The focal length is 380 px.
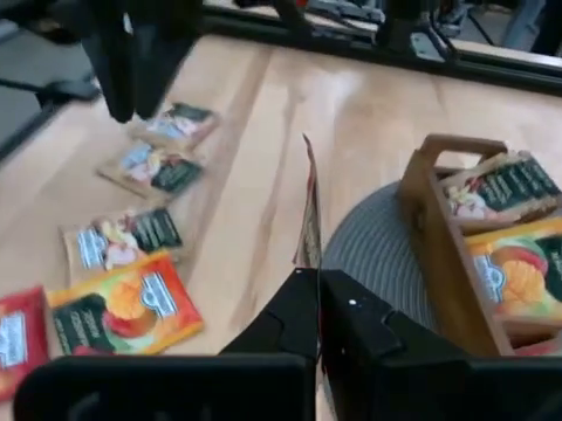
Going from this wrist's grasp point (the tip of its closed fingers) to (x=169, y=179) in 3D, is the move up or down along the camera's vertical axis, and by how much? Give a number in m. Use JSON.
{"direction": "up", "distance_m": 0.045}

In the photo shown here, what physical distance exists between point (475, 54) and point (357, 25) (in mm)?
192

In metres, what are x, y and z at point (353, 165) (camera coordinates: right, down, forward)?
(0.071, -0.044, 0.375)

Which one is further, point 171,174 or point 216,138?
point 216,138

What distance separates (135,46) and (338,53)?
16.06 inches

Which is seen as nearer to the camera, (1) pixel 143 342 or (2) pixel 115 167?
(1) pixel 143 342

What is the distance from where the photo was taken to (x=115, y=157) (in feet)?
1.095

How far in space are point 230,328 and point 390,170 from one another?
22.9 centimetres

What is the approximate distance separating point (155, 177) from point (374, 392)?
292 millimetres

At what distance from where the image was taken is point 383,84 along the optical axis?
20.43 inches

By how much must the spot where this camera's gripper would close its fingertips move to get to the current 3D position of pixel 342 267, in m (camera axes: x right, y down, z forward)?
(0.035, 0.023, 0.171)

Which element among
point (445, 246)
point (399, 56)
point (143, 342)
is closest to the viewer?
point (143, 342)

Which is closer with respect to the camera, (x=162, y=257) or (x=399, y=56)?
(x=162, y=257)

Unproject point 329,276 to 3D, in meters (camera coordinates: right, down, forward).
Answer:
(0.012, 0.017, 0.096)

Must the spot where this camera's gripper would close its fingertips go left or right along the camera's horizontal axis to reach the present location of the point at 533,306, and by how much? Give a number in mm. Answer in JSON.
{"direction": "right", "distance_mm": 136}

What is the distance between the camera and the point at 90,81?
424mm

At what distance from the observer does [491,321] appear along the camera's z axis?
0.204 meters

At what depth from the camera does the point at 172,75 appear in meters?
0.251

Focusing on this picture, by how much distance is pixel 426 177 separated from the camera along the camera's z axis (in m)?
0.293

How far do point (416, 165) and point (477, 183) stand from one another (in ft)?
0.157

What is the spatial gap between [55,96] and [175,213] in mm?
216

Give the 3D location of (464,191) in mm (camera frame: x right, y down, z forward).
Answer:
(144, -15, 297)

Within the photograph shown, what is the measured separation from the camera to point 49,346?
21.2 centimetres

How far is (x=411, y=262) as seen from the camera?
292 mm

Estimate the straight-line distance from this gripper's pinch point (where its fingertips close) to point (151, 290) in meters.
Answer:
0.163

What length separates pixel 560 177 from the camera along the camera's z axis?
16.08 inches

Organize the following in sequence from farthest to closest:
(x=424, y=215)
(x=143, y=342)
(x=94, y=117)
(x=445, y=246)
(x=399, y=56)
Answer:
(x=399, y=56) → (x=94, y=117) → (x=424, y=215) → (x=445, y=246) → (x=143, y=342)
